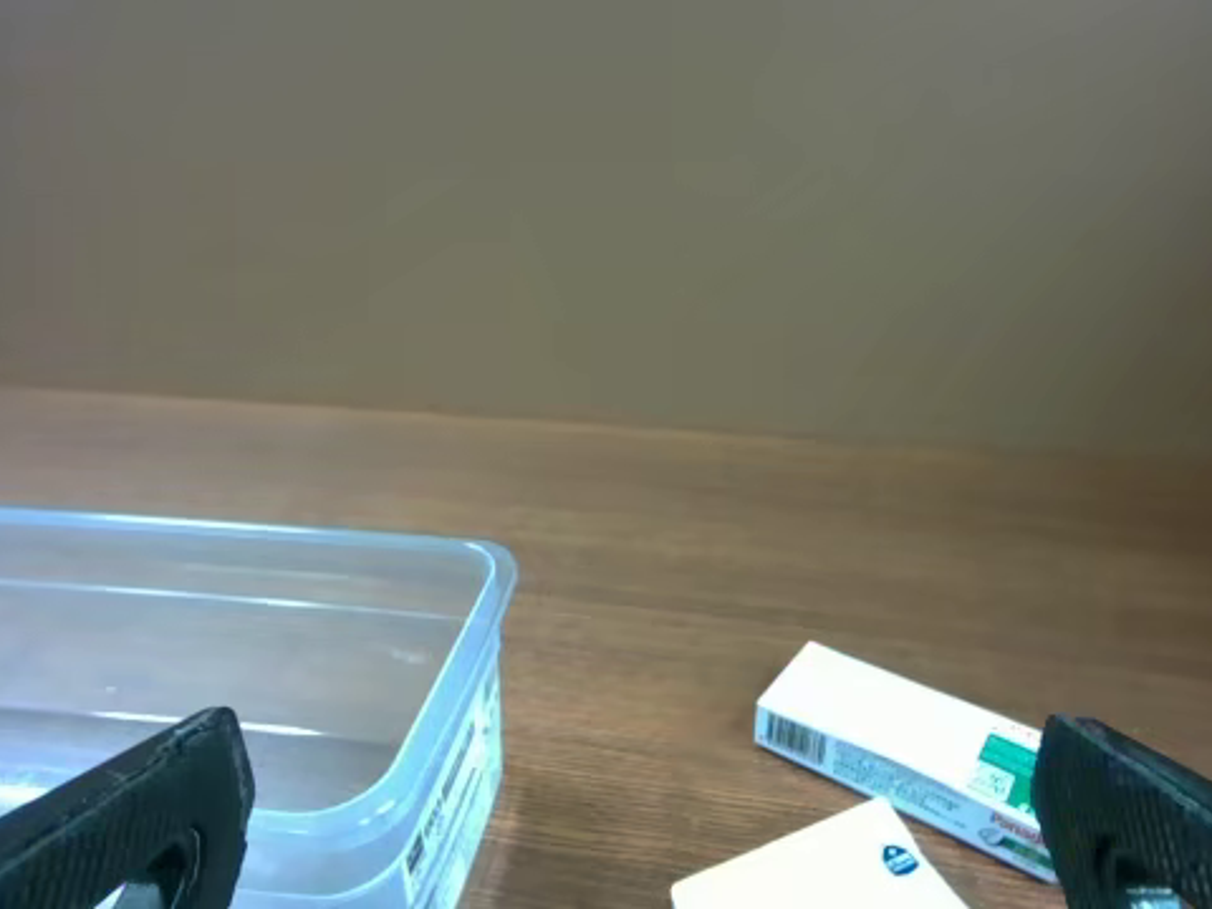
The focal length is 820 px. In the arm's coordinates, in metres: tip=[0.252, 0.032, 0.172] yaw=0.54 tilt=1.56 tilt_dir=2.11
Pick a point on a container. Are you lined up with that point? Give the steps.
Container: at (69, 627)
Spot straight below the gripper: below the picture
Error right in the picture ≈ -0.242 m
Error up in the picture ≈ 0.196 m
Picture right, in the arm's axes = (cos(yaw), sin(yaw)) = (cos(0.54), sin(0.54)) = (0.858, 0.514)
Picture up, in the arm's axes = (-sin(yaw), cos(yaw)) = (-0.514, 0.858)
Move = error right × picture right + error up × picture up = -0.242 × (0.858, 0.514) + 0.196 × (-0.514, 0.858) = (-0.308, 0.044) m
Goal = tip + move = (0.252, 0.032) + (-0.308, 0.044) = (-0.056, 0.076) m
Length of the move = √((-0.308)² + 0.044²) = 0.311 m
Lined up (within 0.02 m)? 0.311 ≥ 0.02, so no
